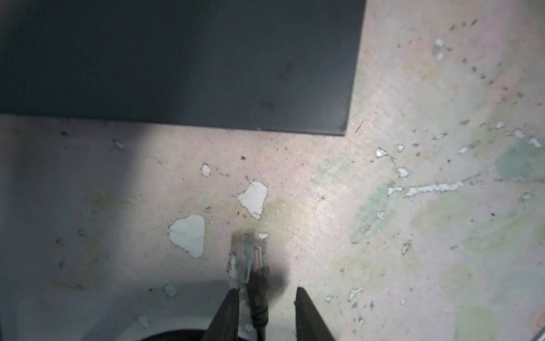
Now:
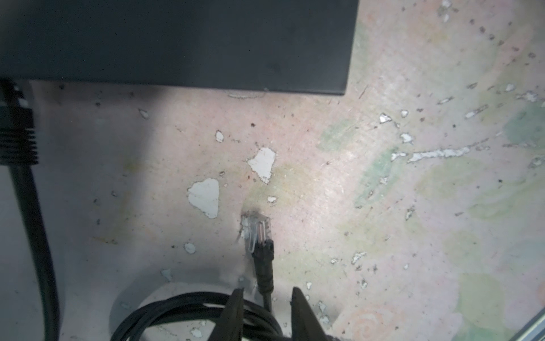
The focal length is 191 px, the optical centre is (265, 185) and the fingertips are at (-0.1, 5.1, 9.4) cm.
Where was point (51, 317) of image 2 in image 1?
out of view
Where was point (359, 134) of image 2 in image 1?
[355, 169]
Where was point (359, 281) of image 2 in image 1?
[356, 319]
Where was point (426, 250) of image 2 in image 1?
[423, 284]
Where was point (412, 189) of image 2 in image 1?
[409, 223]
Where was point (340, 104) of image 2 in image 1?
[336, 138]
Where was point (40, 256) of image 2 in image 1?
out of view
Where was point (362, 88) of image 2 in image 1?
[358, 122]
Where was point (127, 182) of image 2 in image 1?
[97, 220]
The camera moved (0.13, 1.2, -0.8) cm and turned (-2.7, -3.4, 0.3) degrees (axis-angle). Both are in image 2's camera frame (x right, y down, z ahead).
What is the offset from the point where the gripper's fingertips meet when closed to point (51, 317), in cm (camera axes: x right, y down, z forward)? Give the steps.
Match in image 1: out of view, so can't triangulate
Depth ≈ 10.8 cm
Right of the camera ≈ -12.2 cm
Down from the camera ≈ 7.0 cm
From the fingertips = (right, down, depth) - fingertips = (-12.2, 7.0, 10.8) - (-0.1, 5.1, 9.4) = (-12.1, 1.9, 1.4) cm
If I closed now, would that point be between the fingertips? no
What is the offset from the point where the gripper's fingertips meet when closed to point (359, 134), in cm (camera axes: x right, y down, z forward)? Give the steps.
Match in image 1: (355, 169)
Lens distortion: small, but non-square pixels can throw off triangulation
Depth ≈ 9.6 cm
Right of the camera ≈ 4.7 cm
Down from the camera ≈ -2.4 cm
From the fingertips = (right, down, depth) - fingertips = (4.7, -2.4, 9.6) - (-0.1, 5.1, 9.4) = (4.8, -7.5, 0.2) cm
If I closed now, would that point be between the fingertips? no
